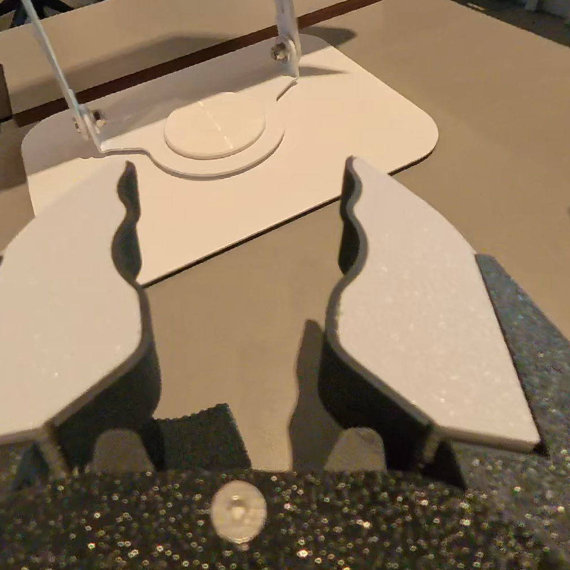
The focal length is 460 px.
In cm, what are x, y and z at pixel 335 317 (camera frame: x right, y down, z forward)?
(0.8, 0.4, 8.0)

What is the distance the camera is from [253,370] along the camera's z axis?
0.620 ft

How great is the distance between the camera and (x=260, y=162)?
248 mm

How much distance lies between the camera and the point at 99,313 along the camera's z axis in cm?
7.7

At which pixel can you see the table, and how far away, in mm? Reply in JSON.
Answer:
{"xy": [553, 159], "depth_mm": 245}

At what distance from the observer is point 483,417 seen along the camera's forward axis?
69 mm

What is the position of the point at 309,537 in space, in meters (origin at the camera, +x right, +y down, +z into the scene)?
(0.002, 0.025, 0.053)

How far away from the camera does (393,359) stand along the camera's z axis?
0.07 metres

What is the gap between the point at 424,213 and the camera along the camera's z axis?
104 mm

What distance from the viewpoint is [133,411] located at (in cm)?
7.5

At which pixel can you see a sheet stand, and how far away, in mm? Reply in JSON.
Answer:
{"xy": [229, 147], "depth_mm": 247}

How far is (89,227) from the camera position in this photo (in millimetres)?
93
